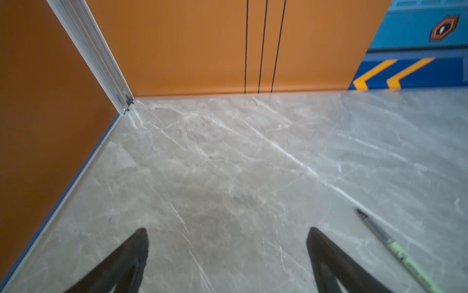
how far to the sage-green pen from gripper tips in each direction
[A] right 204 mm, down 107 mm, forward 34 mm [B] left 204 mm, down 107 mm, forward 34 mm [C] right 204 mm, up 107 mm, forward 34 mm [D] left 204 mm, up 107 mm, forward 34 mm
[A] right 204 mm, down 107 mm, forward 34 mm
